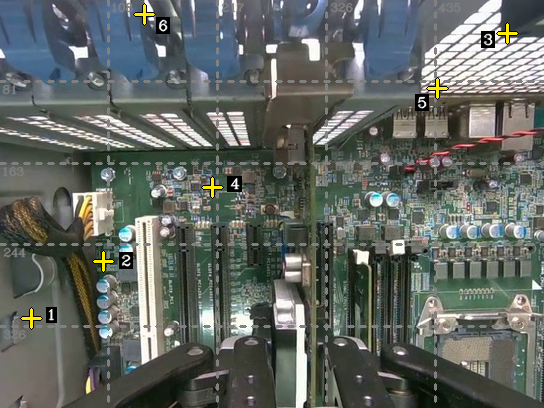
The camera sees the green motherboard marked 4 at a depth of 7.8 inches.
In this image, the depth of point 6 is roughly 3.0 inches.
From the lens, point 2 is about 7.8 inches away.
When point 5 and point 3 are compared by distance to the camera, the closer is point 3.
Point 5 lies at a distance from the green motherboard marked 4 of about 5.0 inches.
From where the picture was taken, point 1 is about 6.1 inches away.
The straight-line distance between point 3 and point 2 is 8.2 inches.
